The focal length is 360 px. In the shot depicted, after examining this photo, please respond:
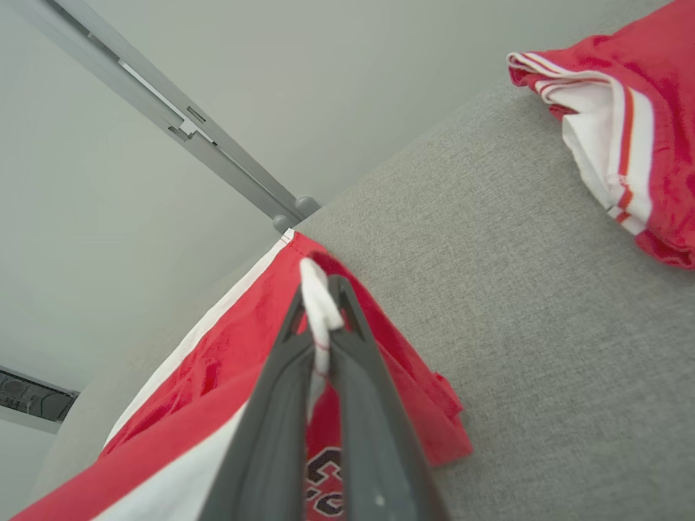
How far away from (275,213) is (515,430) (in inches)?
25.79

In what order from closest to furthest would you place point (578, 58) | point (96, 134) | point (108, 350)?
point (578, 58) < point (96, 134) < point (108, 350)

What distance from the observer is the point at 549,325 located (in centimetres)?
17.2

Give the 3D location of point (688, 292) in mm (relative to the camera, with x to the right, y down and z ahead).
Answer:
(132, 12, 148)

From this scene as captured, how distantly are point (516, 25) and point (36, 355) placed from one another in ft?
4.567

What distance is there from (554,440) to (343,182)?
61.6 centimetres

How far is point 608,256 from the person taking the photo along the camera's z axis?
0.570 feet

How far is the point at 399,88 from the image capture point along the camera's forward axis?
1.991ft

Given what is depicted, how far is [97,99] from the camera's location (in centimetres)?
55.2

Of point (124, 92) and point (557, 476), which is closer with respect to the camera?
point (557, 476)

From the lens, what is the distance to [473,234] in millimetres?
229

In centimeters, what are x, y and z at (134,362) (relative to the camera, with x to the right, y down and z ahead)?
(-29.9, 14.5, 47.4)

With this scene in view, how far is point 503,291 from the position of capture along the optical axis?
195 millimetres

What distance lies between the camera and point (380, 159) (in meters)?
0.691

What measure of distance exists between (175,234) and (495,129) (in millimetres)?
675

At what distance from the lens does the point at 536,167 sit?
0.752 ft
